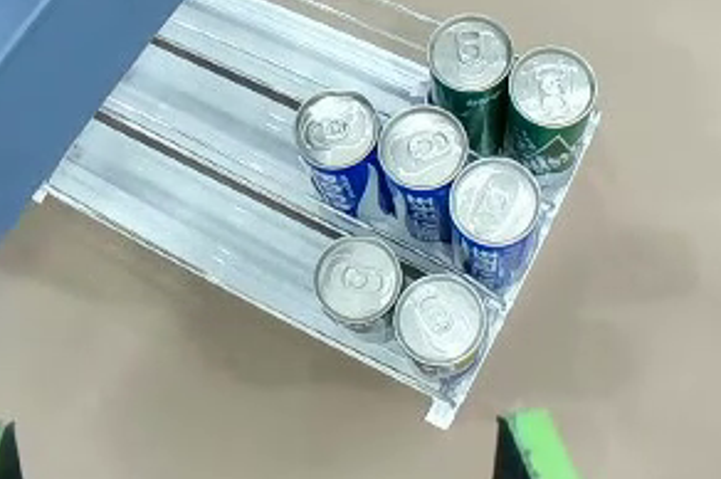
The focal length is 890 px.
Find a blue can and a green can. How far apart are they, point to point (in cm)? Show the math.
Blue can: at (495, 201), depth ≈ 48.3 cm
Green can: at (467, 50), depth ≈ 51.6 cm
Gap across the image ≈ 8.8 cm
Depth gap = 51.6 - 48.3 = 3.3 cm
Distance = sqrt(gap across the image^2 + depth gap^2) = sqrt(8.8^2 + 3.3^2) = 9.4 cm
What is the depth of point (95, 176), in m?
0.696
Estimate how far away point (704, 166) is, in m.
0.600
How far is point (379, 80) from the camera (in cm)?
66.9
